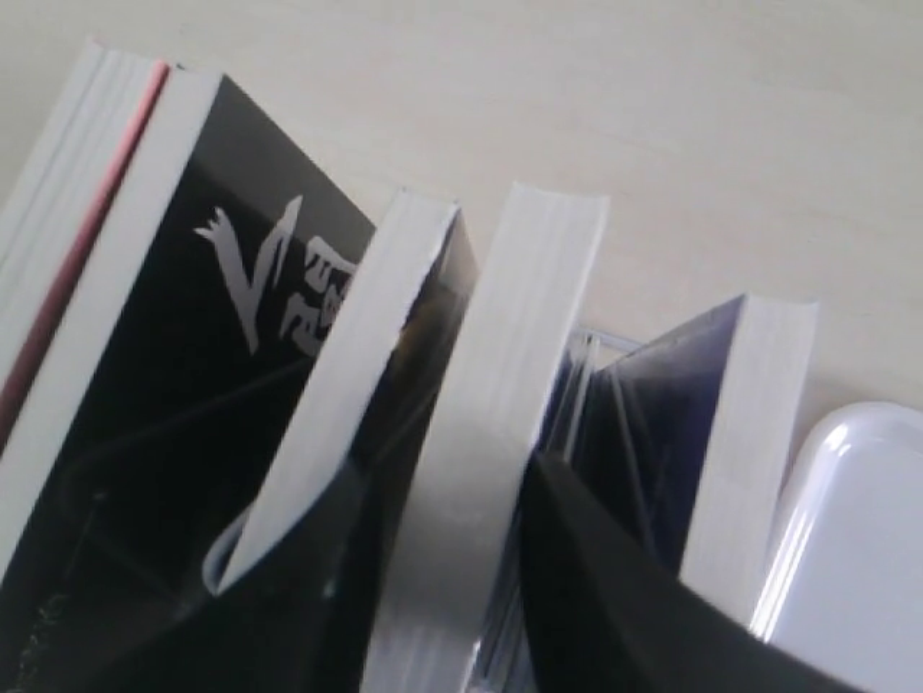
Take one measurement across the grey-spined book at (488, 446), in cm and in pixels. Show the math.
Real size ≈ 1.6 cm
Endpoints: (428, 428), (526, 457)
Size in the image = √((526 - 428)² + (457 - 428)²) = 102 px
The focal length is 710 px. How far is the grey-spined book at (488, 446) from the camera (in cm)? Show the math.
Distance from the camera = focal length × real size / size in the image = 710 × 1.6 / 102 = 11.1 cm
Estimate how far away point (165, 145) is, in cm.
13.3
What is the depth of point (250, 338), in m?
0.17
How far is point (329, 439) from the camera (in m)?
0.11
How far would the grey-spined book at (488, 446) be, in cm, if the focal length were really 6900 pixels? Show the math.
Distance from the camera = focal length × real size / size in the image = 6900 × 1.6 / 102 = 108.2 cm
